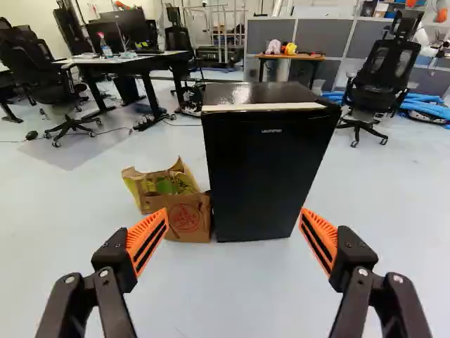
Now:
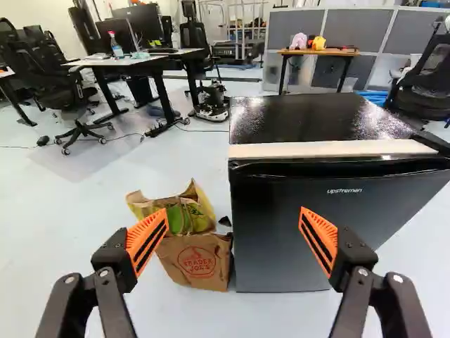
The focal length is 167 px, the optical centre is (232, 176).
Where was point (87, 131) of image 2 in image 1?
[77, 125]
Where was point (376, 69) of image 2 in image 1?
[341, 72]
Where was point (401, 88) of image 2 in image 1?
[354, 85]
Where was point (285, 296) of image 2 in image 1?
[256, 243]
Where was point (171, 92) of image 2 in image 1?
[158, 91]
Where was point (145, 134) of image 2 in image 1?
[134, 127]
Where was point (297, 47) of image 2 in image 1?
[272, 52]
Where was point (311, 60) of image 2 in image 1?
[285, 64]
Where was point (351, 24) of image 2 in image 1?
[318, 33]
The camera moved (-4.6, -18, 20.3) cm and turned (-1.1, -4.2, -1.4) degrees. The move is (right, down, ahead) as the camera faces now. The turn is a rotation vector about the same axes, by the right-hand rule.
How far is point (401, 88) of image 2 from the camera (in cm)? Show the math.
Same point in image 1: (354, 85)
Lens distortion: too large to triangulate
Depth: about 144.1 cm
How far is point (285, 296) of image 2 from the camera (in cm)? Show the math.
Same point in image 1: (256, 243)
Lens distortion: small
Without the rotation = (256, 243) rotated by (1.1, 4.2, 1.4) degrees = (267, 241)
Parallax in y = 241 - 296 = -55 px
Pixels from centre = 241 - 176 = 65 px
Depth = (focal length * move down - pixels from centre * move ahead) / parallax = (167 * (-18) - 65 * 20.3) / (-55) = (-3006 - 1319.5) / (-55) = -4325.5 / (-55) = 78.6 cm
